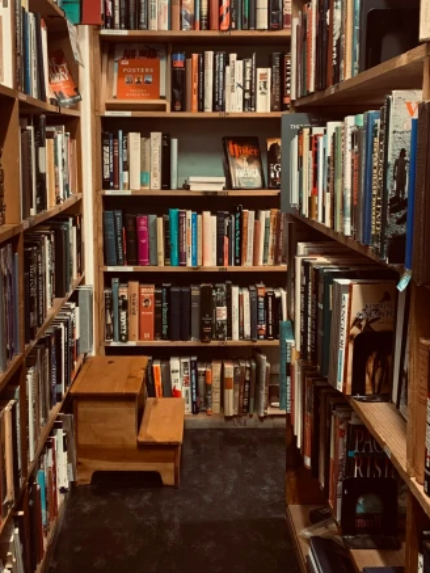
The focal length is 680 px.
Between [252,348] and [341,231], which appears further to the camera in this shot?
[252,348]

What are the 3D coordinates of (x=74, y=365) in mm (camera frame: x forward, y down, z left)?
(2741, 317, 572)

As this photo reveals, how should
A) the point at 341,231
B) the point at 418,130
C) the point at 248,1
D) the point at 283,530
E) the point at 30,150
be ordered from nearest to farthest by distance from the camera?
1. the point at 418,130
2. the point at 341,231
3. the point at 30,150
4. the point at 283,530
5. the point at 248,1

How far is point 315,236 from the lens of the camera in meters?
2.36

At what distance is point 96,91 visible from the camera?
3115 millimetres

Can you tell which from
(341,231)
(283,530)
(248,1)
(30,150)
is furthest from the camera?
(248,1)

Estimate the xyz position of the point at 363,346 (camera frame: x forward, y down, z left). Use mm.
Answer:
(1619, 140, -348)

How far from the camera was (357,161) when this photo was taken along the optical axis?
1.52 metres

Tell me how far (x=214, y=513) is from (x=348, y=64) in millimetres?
1705

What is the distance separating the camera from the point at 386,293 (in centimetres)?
162

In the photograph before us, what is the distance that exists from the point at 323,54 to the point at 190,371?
188cm

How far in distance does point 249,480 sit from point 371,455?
3.76 feet

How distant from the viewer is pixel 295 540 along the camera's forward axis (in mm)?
2365

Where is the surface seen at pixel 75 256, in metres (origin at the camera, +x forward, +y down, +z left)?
(2.80, -0.13, 0.58)

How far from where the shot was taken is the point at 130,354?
3.52 meters

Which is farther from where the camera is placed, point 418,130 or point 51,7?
point 51,7

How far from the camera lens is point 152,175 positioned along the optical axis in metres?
3.21

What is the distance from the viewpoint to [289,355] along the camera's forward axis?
2363mm

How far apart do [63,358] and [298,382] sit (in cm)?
87

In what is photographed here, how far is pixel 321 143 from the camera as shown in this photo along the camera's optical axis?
1811mm

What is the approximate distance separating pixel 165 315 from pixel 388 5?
2.04 m

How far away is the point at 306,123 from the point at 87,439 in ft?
4.93
